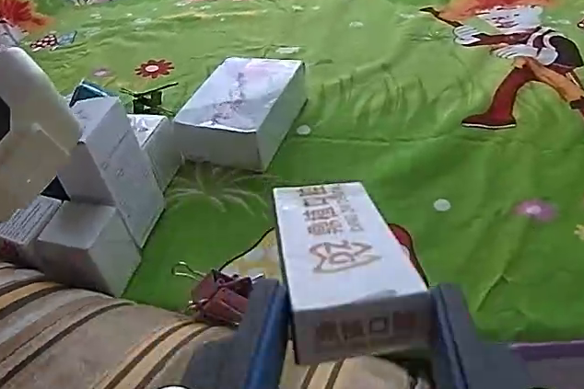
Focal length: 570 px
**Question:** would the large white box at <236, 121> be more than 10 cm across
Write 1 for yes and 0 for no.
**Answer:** 0

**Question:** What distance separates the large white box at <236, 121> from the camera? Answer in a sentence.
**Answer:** The large white box at <236, 121> sits about 36.0 cm away.

